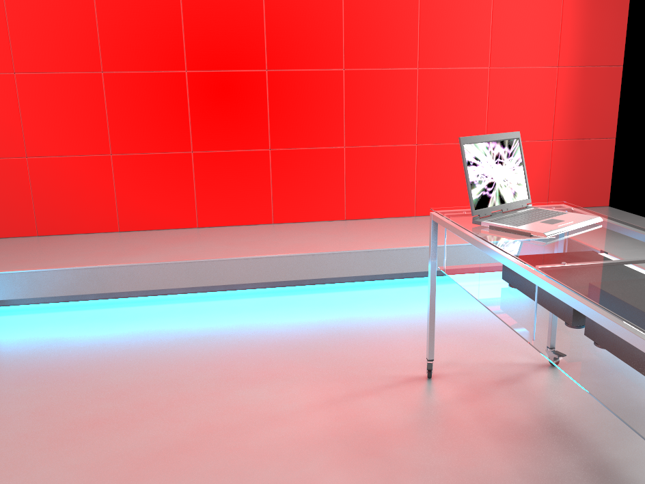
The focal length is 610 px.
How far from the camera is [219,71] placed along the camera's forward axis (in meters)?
3.82

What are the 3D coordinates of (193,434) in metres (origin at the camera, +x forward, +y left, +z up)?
(2.07, 0.44, -0.66)

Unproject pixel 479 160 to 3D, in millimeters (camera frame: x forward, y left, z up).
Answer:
(2025, -528, 274)

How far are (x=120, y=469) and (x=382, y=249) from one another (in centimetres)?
193

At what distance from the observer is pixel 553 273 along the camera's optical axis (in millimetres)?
1476

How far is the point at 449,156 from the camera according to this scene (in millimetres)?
4187

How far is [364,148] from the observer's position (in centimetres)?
408

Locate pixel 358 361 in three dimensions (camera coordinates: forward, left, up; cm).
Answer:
(259, -15, -51)

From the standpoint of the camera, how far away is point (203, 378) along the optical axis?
2475 millimetres

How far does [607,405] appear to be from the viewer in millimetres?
1270

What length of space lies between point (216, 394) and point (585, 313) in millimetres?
1489

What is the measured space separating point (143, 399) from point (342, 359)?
0.83m

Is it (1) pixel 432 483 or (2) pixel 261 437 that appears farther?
(2) pixel 261 437

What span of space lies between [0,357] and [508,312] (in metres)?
2.21

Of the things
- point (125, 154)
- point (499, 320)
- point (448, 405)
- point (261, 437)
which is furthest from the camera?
point (125, 154)

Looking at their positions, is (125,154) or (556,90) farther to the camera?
(556,90)

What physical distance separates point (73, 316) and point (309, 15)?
2.27 m

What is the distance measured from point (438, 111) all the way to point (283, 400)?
2.52 m

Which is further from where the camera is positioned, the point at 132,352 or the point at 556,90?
the point at 556,90

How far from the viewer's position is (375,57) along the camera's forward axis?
395 cm

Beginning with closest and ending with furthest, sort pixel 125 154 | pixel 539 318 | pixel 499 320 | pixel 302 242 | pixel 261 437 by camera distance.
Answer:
pixel 539 318, pixel 261 437, pixel 499 320, pixel 302 242, pixel 125 154

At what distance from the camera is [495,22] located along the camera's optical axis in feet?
13.2

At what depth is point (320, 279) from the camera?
362 centimetres
